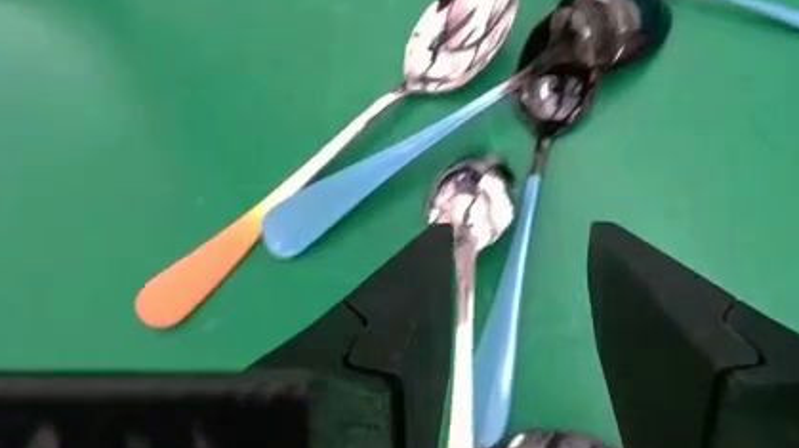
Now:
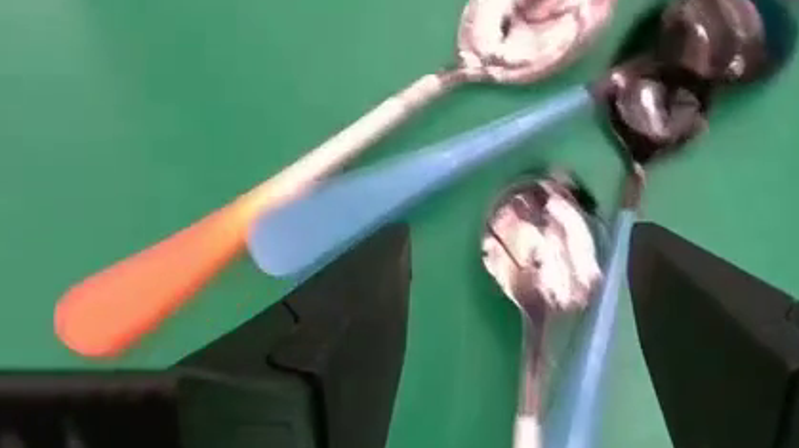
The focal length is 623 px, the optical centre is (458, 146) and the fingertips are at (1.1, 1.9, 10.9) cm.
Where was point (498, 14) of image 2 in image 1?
[427, 47]
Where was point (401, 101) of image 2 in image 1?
[365, 117]
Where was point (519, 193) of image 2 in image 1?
[458, 175]
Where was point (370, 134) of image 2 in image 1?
[346, 144]
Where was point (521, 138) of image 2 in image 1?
[456, 132]
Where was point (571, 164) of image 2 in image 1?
[494, 147]
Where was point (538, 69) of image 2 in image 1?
[461, 81]
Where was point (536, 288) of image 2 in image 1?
[467, 238]
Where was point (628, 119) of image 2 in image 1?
[530, 109]
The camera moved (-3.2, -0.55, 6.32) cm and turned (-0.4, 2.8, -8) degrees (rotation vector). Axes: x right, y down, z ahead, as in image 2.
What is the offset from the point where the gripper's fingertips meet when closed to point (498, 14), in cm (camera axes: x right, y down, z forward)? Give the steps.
Same point in image 1: (427, 47)
Lens distortion: small
With the camera's turn undone = (427, 47) rotated by (0.4, -2.8, 8) degrees = (411, 37)
Shift in x = 411 - 498 = -87 px
Pixels from centre = 411 - 458 = -47 px
Depth = (focal length × move right - pixels from centre × move ahead) / shift = (623 × (-3.2) - (-47) × 6.32) / (-87) = (-1993.6 - (-297.04)) / (-87) = -1696.56 / (-87) = 19.5 cm
Right of the camera = (x - centre x) × depth / focal length = (498 - 458) × 19.5 / 623 = 1.3 cm
Down from the camera = (y - centre y) × depth / focal length = (14 - 146) × 19.5 / 623 = -4.1 cm
From the fingertips = (right, down, depth) - fingertips = (1.3, -4.1, 19.5) - (1.1, 1.9, 10.9) = (0.2, -6.0, 8.6) cm
If I closed now, would that point be between the fingertips? no
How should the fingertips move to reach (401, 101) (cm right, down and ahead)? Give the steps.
Same point in image 1: (365, 117)
Lens distortion: small
With the camera's turn undone = (365, 117) rotated by (0.4, -2.8, 8) degrees = (339, 97)
Shift in x = 339 - 401 = -62 px
Pixels from centre = 339 - 458 = -119 px
Depth = (focal length × move right - pixels from centre × move ahead) / shift = (623 × (-3.2) - (-119) × 6.32) / (-62) = (-1993.6 - (-752.08)) / (-62) = -1241.52 / (-62) = 20.0 cm
Right of the camera = (x - centre x) × depth / focal length = (401 - 458) × 20.0 / 623 = -1.8 cm
Down from the camera = (y - centre y) × depth / focal length = (101 - 146) × 20.0 / 623 = -1.4 cm
From the fingertips = (right, down, depth) - fingertips = (-1.8, -1.4, 20.0) - (1.1, 1.9, 10.9) = (-2.9, -3.3, 9.1) cm
If I closed now, would that point be between the fingertips? no
